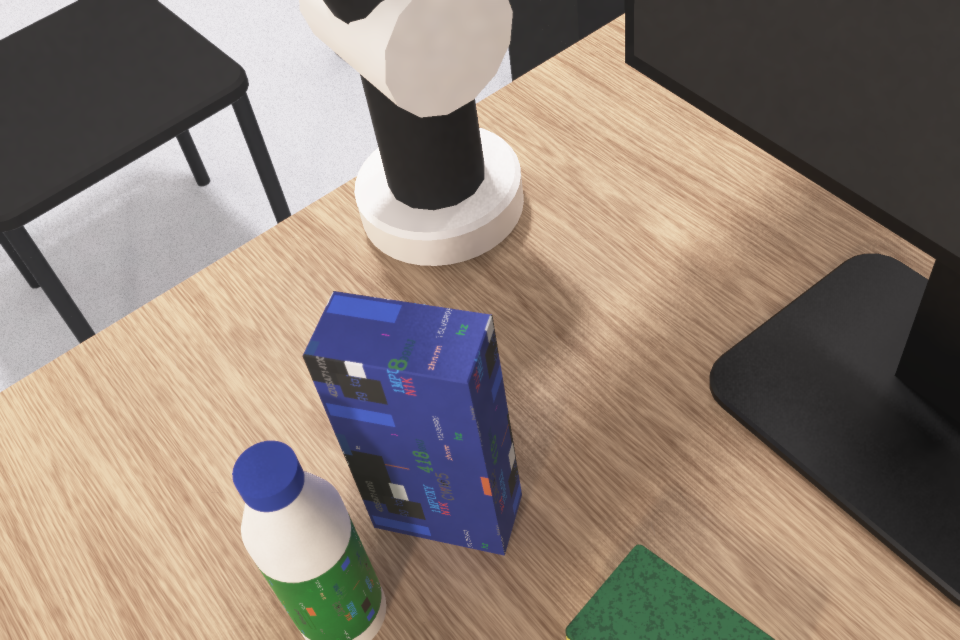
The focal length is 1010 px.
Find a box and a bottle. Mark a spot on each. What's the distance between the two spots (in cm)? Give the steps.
Box: at (420, 417), depth ≈ 48.9 cm
Bottle: at (307, 546), depth ≈ 47.4 cm
Offset across the image ≈ 7.9 cm
Depth offset = 48.9 - 47.4 = 1.5 cm
Distance = √(offset across the image² + depth offset²) = √(7.9² + 1.5²) = 8.0 cm
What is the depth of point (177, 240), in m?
1.981
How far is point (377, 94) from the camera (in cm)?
65.6
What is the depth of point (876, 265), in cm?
68.0
